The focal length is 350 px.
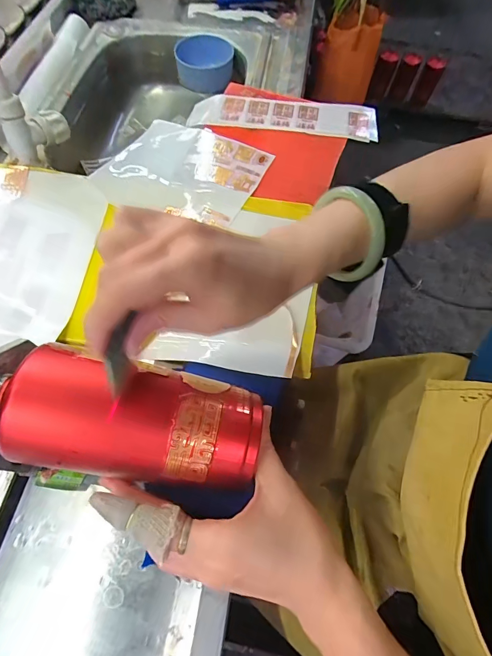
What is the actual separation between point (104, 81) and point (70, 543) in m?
0.779

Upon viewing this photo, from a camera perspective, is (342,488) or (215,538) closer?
(215,538)

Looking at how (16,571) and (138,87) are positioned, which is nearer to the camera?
(16,571)

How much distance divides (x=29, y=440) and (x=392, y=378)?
42.1 centimetres

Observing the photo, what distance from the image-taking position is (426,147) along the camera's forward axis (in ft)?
5.350

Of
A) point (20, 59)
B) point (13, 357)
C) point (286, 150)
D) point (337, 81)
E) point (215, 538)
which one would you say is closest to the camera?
point (215, 538)

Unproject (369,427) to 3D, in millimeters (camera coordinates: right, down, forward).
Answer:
(161, 129, 454)

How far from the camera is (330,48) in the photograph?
0.887 metres

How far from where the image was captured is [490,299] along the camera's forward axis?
1.136m

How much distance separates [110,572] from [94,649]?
1.98 inches

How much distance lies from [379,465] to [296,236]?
241 millimetres

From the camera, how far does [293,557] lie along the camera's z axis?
21.9 cm

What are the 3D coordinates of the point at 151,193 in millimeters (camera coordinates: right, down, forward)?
(-128, -181, 469)

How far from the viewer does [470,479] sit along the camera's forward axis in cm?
15.4

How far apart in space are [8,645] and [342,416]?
36.4 centimetres

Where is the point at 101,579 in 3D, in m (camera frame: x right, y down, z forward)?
(-0.121, 0.211, 0.291)

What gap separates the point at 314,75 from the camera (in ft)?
3.391

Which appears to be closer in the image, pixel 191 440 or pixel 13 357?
pixel 191 440

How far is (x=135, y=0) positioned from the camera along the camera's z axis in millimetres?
715

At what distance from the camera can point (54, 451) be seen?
22.9cm

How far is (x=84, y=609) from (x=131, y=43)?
0.886m

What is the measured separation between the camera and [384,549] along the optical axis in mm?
343

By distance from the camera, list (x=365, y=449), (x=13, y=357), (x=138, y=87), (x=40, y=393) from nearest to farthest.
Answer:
1. (x=40, y=393)
2. (x=13, y=357)
3. (x=365, y=449)
4. (x=138, y=87)
